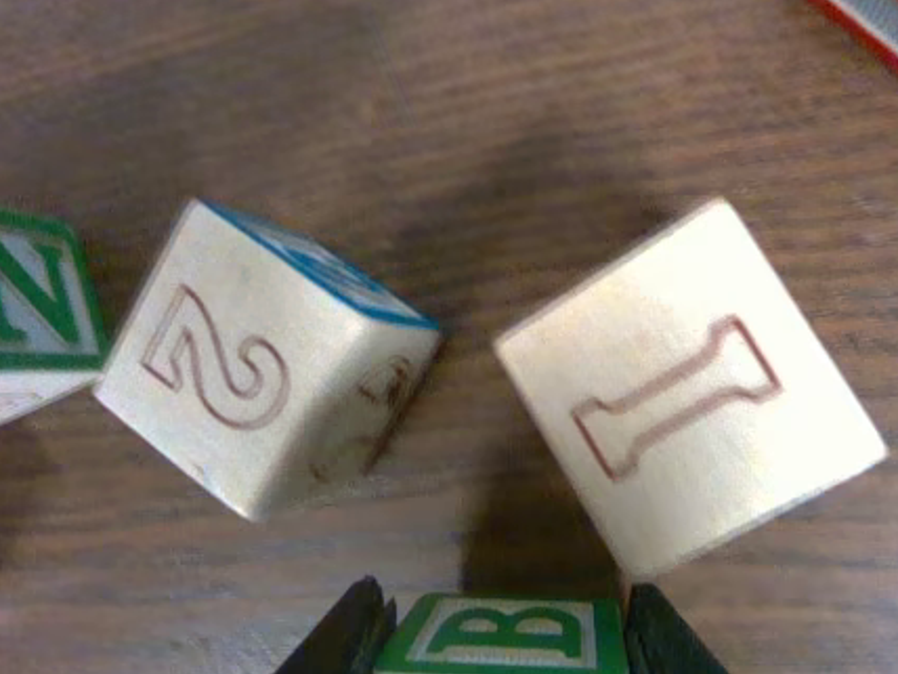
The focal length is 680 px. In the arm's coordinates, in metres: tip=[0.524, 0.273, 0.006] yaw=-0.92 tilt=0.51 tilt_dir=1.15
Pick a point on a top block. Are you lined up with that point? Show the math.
Top block: pixel (689, 399)
Going straight down, the gripper lands at: (498, 619)
Gap right in the picture: about 0.026 m
Gap up in the picture: about 0.032 m
Picture right, in the arm's axes = (cos(yaw), sin(yaw)) = (cos(-0.92), sin(-0.92)) = (0.606, -0.796)
Picture up, in the arm's axes = (-sin(yaw), cos(yaw)) = (0.796, 0.606)
Move = gap right * picture right + gap up * picture up = 0.026 * (0.606, -0.796) + 0.032 * (0.796, 0.606) = (0.041, -0.001) m
New position = tip + move = (0.524, 0.273) + (0.041, -0.001) = (0.565, 0.272) m
Length of the move = sqrt(0.041^2 + (-0.001)^2) = 0.041 m
Lined up (within 0.02 m)? 0.041 >= 0.02, so no
